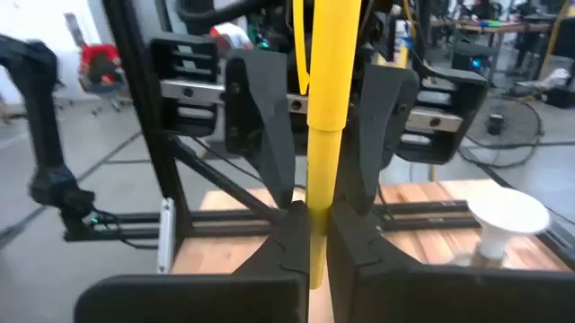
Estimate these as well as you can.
point-to-point distance point (535,43)–point (517,142) (metres): 2.5
d_depth(point (535,43), point (179,238)) (metres): 3.2
farthest of point (417,116) and point (474,133): point (474,133)
point (38,108) range from camera (metres): 0.6
